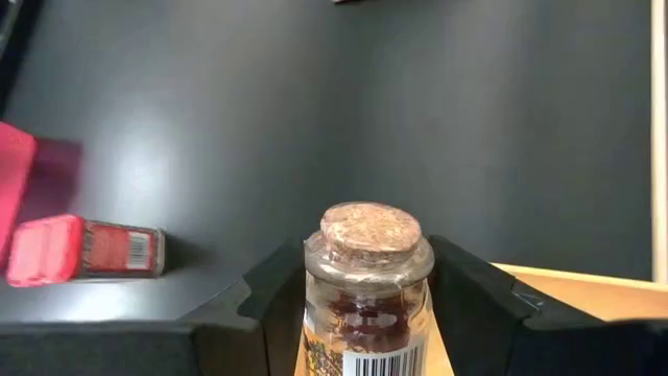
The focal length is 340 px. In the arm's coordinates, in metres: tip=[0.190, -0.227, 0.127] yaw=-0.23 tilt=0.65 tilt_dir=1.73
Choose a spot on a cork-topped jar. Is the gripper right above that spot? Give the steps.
Cork-topped jar: at (367, 276)
Where the gripper would land: (368, 249)
Error right in the image: about 0.004 m
Error up in the image: about -0.008 m
Image right, in the arm's axes = (cos(yaw), sin(yaw)) = (cos(-0.23), sin(-0.23)) = (0.974, -0.228)
Image up, in the arm's axes = (-sin(yaw), cos(yaw)) = (0.228, 0.974)
Move = error right * image right + error up * image up = 0.004 * (0.974, -0.228) + (-0.008) * (0.228, 0.974) = (0.002, -0.009) m
Goal = tip + move = (0.190, -0.227) + (0.002, -0.009) = (0.192, -0.236) m
Distance to move = sqrt(0.002^2 + (-0.009)^2) = 0.009 m
Lined up (within 0.02 m)? 0.009 < 0.02, so yes
